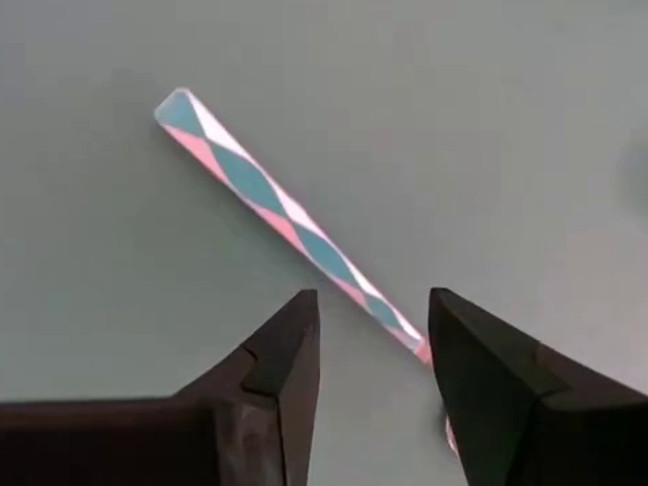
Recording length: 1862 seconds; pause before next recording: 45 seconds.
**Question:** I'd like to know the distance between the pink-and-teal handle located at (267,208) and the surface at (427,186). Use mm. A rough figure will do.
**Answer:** My estimate is 52 millimetres.

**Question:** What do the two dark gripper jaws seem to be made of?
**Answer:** They seem to be made of dark, hard plastic.

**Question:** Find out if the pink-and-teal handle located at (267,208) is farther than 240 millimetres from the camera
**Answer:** No

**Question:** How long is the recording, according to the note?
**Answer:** 1862 seconds

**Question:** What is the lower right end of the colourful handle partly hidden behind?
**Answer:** the right gripper jaw

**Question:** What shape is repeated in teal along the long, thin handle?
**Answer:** diamonds

